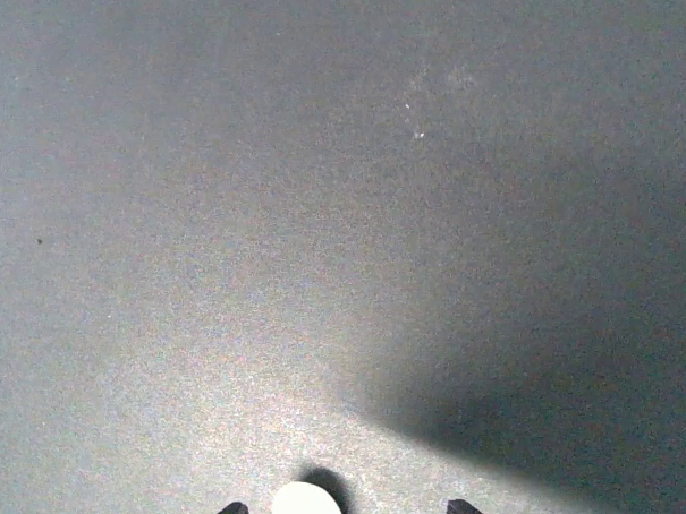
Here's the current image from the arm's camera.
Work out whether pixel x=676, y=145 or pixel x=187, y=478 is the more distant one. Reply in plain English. Depth comparison of pixel x=676, y=145 and pixel x=187, y=478: the farther is pixel x=187, y=478.
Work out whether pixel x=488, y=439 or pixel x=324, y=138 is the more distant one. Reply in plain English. Depth comparison of pixel x=488, y=439 and pixel x=324, y=138: the farther is pixel x=324, y=138.
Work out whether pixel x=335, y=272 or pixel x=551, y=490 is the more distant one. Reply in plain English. Depth comparison of pixel x=335, y=272 and pixel x=551, y=490: the farther is pixel x=335, y=272.
